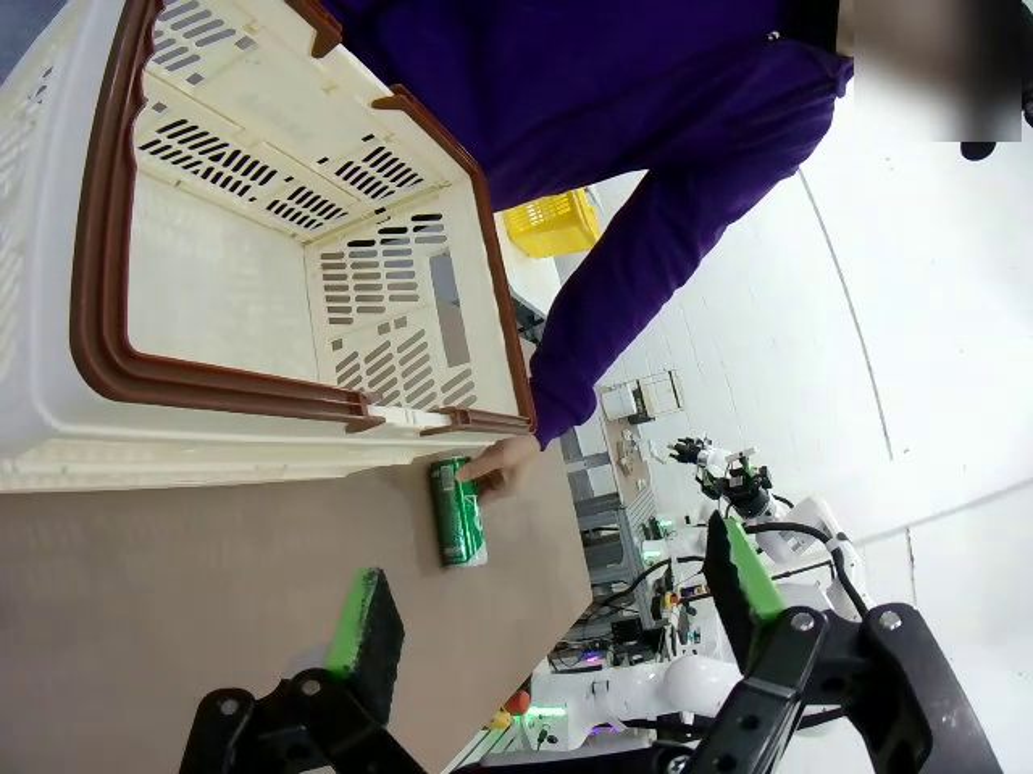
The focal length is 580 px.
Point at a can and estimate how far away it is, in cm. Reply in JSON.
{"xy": [455, 510], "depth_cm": 69.0}
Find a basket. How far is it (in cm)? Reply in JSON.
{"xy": [218, 282], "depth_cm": 43.4}
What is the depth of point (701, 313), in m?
4.21
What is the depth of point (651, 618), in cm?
278.0
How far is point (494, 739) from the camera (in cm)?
93.1
